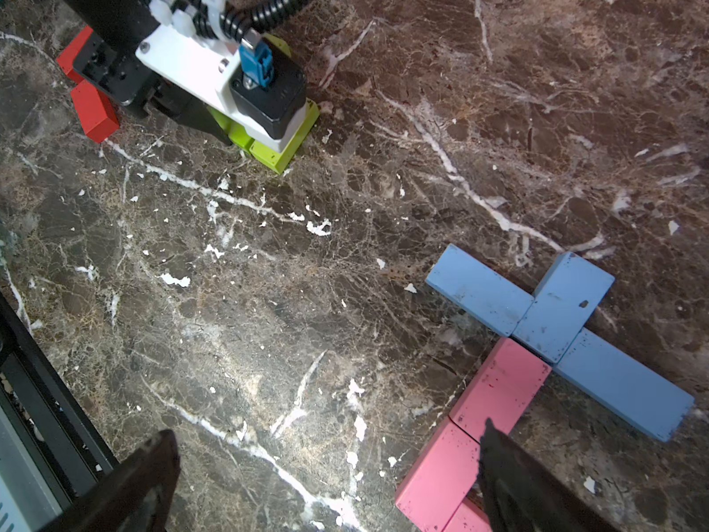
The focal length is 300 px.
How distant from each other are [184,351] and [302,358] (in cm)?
10.5

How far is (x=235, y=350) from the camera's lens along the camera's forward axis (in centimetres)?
23.3

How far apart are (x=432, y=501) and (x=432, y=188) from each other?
0.641 feet

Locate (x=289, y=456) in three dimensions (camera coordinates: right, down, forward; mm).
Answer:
(-49, 131, 213)

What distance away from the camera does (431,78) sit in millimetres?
252

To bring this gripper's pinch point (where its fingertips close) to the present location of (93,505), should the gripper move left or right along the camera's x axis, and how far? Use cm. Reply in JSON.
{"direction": "left", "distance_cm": 4.8}

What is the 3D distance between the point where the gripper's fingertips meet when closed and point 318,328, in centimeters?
13.6

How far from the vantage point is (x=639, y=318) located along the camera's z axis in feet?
0.666

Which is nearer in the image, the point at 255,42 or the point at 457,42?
the point at 255,42

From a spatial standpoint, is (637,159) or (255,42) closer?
(255,42)

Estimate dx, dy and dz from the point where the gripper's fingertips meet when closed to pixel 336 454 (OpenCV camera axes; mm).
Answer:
(-5, 72, 116)

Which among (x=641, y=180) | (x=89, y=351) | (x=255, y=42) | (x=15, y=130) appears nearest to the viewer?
(x=255, y=42)

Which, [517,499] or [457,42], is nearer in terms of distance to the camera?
[517,499]

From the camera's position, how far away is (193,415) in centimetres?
22.8

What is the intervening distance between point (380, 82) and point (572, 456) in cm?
28.2

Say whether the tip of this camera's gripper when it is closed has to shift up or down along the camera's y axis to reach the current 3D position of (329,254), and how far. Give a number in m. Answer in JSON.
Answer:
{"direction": "up", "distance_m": 0.061}

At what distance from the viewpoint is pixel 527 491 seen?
0.076 m

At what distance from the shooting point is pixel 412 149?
243 mm

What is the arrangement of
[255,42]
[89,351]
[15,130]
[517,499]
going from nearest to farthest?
[517,499] → [255,42] → [89,351] → [15,130]

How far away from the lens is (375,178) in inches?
9.56

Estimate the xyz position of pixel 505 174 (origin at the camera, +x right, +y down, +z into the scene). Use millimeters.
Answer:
(108, -62, 230)

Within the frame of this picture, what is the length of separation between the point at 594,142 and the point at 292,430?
28.6cm

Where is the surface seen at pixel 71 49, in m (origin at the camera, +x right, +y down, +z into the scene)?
(-0.310, -0.221, 0.302)

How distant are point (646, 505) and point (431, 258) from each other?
0.582ft

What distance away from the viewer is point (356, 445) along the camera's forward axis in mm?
209

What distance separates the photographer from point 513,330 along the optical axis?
0.647ft

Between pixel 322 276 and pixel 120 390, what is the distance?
203 mm
